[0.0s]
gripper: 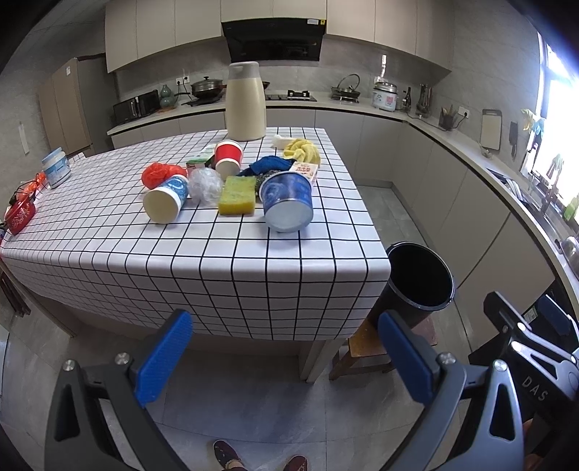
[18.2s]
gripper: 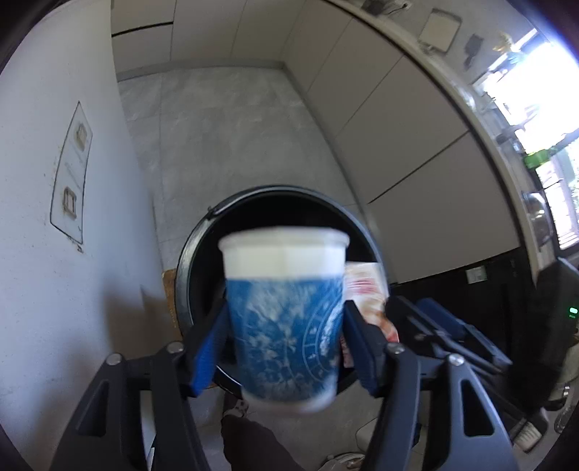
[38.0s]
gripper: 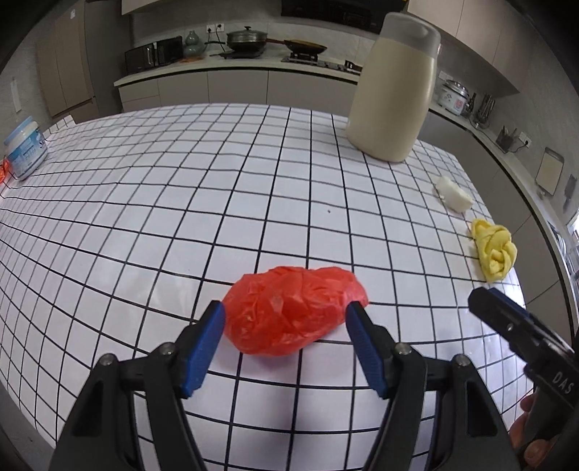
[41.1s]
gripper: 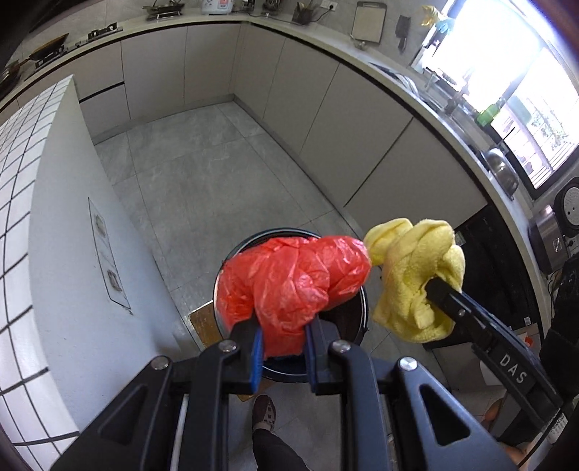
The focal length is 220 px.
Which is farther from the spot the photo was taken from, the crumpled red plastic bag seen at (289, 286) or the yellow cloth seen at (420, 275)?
The yellow cloth
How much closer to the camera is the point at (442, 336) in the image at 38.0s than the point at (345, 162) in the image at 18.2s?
100.9 cm
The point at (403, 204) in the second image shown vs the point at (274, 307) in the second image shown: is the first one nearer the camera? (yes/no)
No
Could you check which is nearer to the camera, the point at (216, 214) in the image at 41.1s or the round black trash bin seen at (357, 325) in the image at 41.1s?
The round black trash bin seen at (357, 325) in the image at 41.1s
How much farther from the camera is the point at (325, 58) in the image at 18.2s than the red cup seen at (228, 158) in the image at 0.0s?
57.4 cm
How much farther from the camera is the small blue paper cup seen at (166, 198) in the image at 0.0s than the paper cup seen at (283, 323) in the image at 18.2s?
22.0 cm
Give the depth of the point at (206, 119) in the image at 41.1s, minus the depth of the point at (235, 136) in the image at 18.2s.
34.8 cm
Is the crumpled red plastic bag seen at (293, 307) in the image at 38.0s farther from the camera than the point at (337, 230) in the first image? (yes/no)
No
